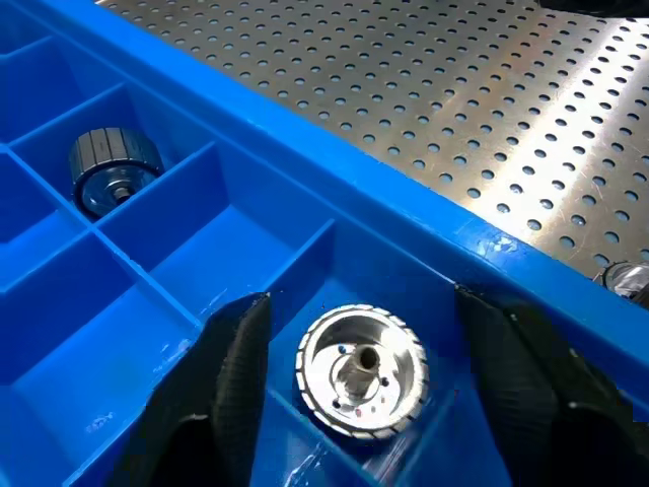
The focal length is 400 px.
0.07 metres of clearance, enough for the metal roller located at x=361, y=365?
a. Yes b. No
a
